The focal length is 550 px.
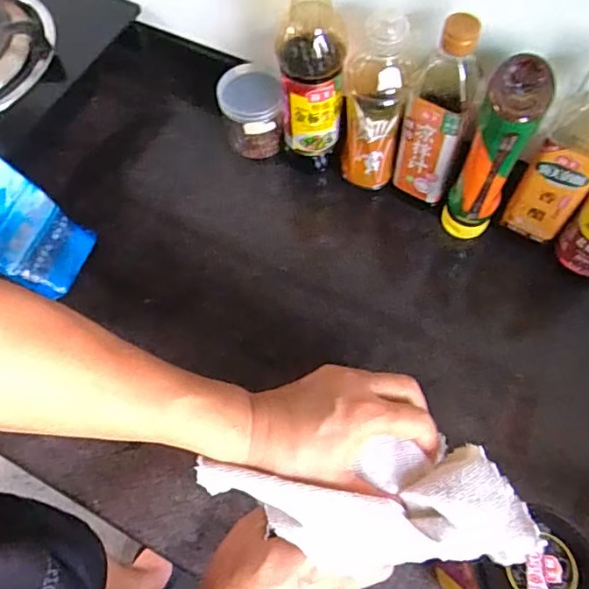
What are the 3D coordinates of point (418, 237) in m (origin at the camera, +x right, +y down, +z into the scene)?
(0.149, -0.069, 0.665)

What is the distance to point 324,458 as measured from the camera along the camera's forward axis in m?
0.377

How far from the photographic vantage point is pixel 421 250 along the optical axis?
65.8 centimetres

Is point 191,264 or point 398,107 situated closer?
point 398,107

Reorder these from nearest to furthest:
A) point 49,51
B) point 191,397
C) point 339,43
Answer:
1. point 191,397
2. point 339,43
3. point 49,51

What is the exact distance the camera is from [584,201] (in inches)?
21.32

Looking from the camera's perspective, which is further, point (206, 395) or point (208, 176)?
point (208, 176)

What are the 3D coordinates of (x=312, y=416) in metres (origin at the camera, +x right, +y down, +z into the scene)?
(0.012, 0.084, 0.383)

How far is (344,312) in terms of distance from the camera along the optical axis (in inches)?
24.60

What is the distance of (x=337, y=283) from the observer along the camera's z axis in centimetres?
64.2

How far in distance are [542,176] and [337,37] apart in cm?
24.5

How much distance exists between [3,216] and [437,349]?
1.610 feet

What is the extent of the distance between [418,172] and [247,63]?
0.831 ft

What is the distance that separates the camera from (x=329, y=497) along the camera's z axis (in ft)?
1.222

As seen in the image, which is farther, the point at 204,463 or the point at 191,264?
the point at 191,264

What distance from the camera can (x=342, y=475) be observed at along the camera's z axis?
38.1cm

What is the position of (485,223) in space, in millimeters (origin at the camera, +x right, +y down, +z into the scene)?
(221, -83, 644)

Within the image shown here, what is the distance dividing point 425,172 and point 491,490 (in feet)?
1.186

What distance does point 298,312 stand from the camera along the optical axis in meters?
0.627

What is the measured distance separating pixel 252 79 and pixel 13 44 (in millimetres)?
292

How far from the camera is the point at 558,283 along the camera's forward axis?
2.065 ft

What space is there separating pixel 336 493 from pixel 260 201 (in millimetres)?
422

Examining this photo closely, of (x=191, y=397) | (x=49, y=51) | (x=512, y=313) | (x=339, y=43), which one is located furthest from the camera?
(x=49, y=51)
